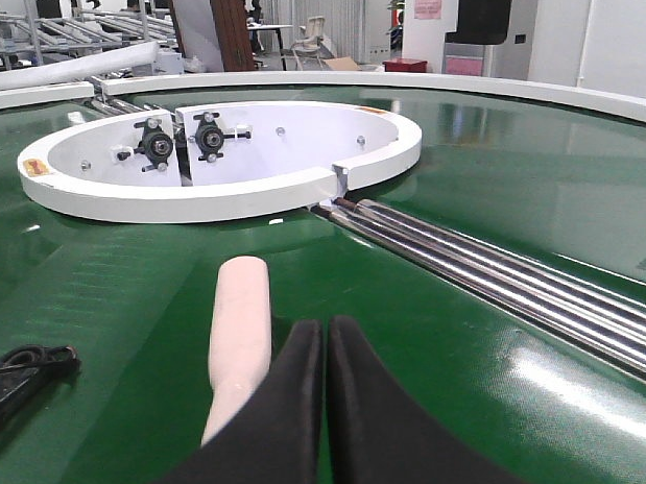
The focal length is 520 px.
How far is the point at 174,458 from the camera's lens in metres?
0.307

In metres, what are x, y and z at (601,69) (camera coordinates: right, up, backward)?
(1.629, 1.013, -3.032)

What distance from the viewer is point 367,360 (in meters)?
0.098

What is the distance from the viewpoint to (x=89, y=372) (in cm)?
37.9

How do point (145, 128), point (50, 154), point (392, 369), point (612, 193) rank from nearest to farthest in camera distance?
point (392, 369)
point (612, 193)
point (50, 154)
point (145, 128)

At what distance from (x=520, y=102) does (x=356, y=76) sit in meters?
0.521

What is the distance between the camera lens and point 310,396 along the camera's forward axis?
0.282ft

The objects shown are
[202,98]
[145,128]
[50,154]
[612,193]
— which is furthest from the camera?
[202,98]

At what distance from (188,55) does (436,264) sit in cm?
196.6

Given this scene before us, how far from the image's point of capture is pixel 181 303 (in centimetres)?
45.9

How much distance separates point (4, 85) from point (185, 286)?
1.689 meters

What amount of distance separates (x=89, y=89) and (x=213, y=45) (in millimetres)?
737

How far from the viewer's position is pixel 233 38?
192.9 cm

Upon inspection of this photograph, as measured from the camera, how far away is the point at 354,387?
3.41 inches

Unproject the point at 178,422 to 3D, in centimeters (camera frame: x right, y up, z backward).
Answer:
(-9.1, -11.5, -33.2)

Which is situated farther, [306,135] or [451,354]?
[306,135]

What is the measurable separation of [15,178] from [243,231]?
0.427 meters

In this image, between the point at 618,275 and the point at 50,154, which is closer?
the point at 618,275

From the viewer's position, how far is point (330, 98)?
141.2 cm

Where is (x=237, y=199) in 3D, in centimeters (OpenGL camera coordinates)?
(-10.0, 5.0, -60.5)

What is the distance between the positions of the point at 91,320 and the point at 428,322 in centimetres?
28.0

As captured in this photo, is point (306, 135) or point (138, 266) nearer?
point (138, 266)

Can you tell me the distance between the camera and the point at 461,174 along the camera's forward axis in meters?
0.776
